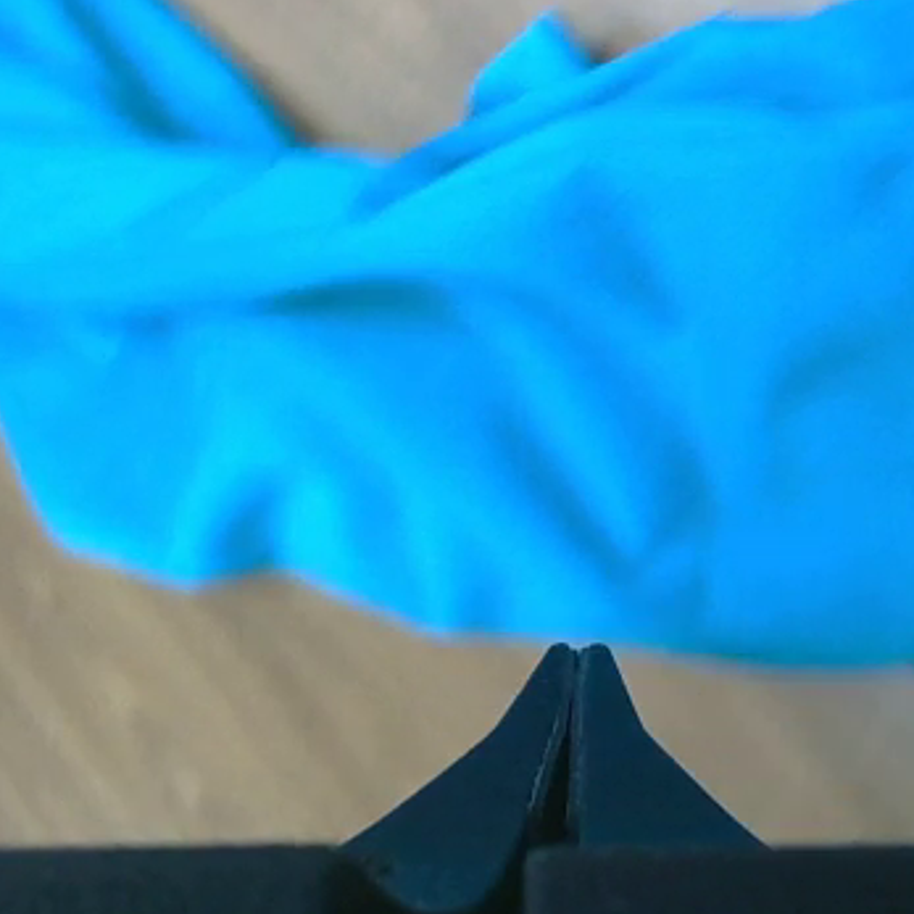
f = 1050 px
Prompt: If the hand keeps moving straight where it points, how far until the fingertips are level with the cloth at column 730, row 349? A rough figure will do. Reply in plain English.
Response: Moving straight along its axis, the tool tip reaches the level of the cloth at column 730, row 349 after 2 inches.

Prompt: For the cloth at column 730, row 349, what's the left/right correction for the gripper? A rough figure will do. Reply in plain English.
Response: Seen from the wrist camera, the cloth at column 730, row 349 is offset from the fingertips by 1 inch right.

